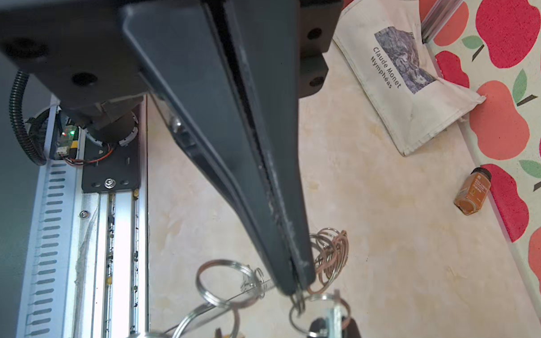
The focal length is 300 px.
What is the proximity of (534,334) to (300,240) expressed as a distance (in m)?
0.736

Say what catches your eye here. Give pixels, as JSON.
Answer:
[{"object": "split ring", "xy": [319, 311]}]

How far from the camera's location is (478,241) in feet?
1.894

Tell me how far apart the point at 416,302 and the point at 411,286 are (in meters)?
0.026

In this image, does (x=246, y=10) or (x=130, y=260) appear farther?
(x=130, y=260)

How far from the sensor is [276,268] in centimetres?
8.7

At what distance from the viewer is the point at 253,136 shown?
8.9 centimetres

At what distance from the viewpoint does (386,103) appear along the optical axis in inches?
25.26

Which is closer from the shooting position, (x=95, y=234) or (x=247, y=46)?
(x=247, y=46)

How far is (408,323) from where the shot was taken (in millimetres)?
492

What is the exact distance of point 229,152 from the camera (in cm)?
8.4

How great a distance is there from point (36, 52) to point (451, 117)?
66.4 centimetres

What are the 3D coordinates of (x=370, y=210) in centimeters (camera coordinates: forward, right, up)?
(56.6, 20.0, -7.6)

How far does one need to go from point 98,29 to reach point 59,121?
0.539 m

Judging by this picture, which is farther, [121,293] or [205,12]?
[121,293]

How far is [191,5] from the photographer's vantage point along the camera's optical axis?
0.080 meters

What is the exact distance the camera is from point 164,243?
491 millimetres

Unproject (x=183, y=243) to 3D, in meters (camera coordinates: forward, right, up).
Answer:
(0.495, -0.124, -0.106)
